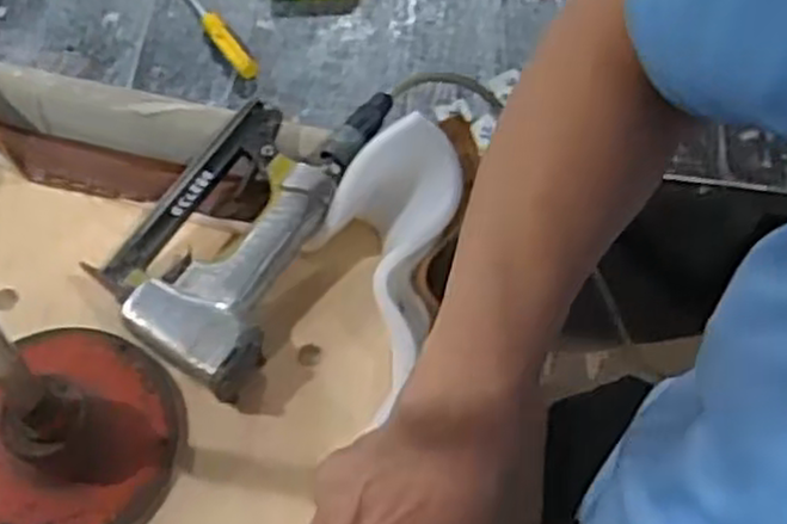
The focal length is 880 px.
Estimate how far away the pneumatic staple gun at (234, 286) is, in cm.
63.9
